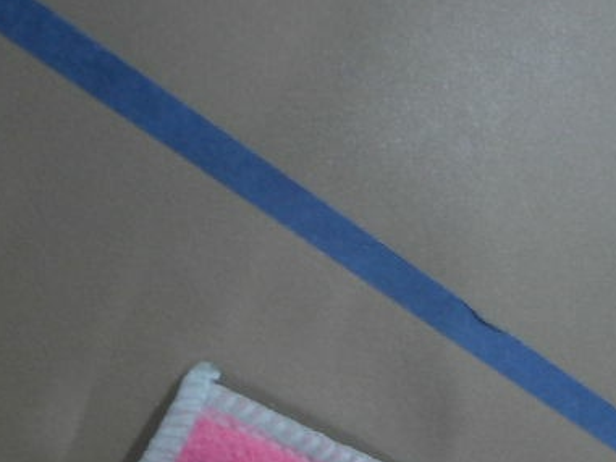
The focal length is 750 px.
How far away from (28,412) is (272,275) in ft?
0.193

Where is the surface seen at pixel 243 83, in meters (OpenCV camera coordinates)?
(-0.015, -0.034, 0.171)

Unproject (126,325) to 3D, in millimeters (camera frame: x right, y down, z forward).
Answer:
(-39, 20, 162)

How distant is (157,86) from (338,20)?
47mm

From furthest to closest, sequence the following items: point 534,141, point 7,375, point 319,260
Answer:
point 534,141, point 319,260, point 7,375

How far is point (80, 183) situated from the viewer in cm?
15.9

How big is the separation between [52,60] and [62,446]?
81mm

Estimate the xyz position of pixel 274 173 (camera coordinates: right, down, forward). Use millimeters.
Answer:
(-8, -13, 173)

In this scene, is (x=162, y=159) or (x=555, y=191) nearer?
(x=162, y=159)

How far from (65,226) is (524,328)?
0.117 m

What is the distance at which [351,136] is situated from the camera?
180 millimetres

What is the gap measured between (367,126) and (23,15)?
80 millimetres

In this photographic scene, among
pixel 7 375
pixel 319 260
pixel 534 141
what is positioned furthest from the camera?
pixel 534 141

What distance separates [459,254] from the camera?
0.190 m

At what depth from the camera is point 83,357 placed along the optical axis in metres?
0.159

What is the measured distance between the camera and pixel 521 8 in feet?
0.648

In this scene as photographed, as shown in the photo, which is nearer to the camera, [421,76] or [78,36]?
[78,36]

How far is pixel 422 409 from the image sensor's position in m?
0.186

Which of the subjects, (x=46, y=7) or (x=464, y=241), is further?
(x=464, y=241)

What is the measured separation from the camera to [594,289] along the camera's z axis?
8.05 inches

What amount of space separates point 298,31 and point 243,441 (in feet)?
0.311

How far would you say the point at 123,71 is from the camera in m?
0.162

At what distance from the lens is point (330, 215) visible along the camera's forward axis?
178mm
